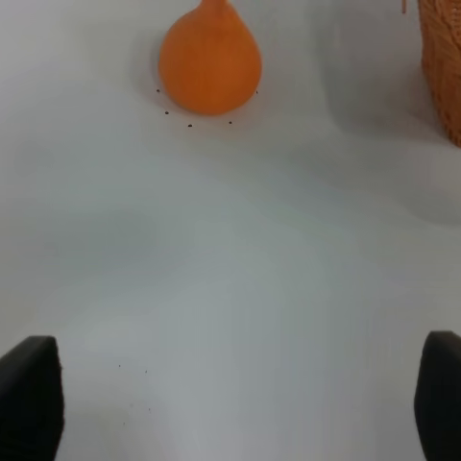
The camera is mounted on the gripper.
Q1. In order to align with the orange, should the arm translate left or right?
A1. left

Q2. The orange — how far ahead of the fingertips along the approach axis (inches)? A rough figure will do.
A2. 14 inches

